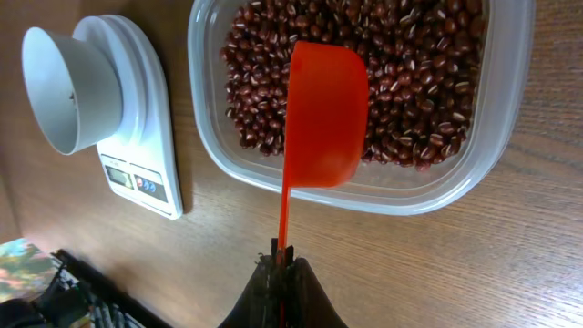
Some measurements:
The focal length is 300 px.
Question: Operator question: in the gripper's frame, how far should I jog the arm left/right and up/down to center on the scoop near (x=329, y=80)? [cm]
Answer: right: 1.2 cm and up: 5.7 cm

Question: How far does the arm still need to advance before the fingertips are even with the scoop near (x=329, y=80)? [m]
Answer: 0.019 m

